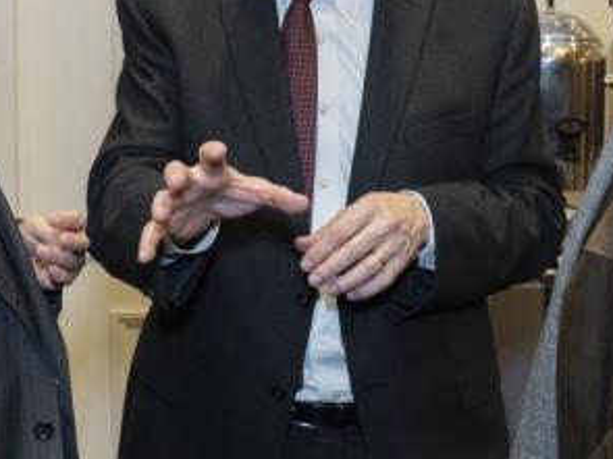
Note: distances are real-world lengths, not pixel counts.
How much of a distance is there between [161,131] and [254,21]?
0.23m

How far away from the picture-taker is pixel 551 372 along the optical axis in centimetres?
209

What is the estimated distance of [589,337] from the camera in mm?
1913

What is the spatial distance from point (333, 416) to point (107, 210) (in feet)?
1.50

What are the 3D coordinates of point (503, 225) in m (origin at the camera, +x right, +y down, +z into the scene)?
(0.29, -0.01, 2.55)

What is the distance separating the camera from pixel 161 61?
2.70 meters

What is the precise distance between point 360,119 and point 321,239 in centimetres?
36

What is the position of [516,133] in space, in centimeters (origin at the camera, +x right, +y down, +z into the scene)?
(32, -15, 267)

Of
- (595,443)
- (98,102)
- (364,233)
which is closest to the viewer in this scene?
(595,443)

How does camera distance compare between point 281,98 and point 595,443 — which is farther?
point 281,98

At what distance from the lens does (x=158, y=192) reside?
2.48 metres

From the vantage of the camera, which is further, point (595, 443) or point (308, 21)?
point (308, 21)

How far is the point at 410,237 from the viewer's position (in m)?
2.42

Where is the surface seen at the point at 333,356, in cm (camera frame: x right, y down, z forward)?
(4, 19, 260)

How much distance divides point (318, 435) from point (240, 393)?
0.44 ft

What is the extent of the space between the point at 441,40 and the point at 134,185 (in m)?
0.52

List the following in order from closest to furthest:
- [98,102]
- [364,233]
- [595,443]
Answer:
[595,443] → [364,233] → [98,102]

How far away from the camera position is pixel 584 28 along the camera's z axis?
12.7ft

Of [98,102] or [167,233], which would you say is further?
[98,102]

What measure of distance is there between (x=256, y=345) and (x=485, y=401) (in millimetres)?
376

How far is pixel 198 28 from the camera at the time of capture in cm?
266

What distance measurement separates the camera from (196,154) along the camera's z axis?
269cm

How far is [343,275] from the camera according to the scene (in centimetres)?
234
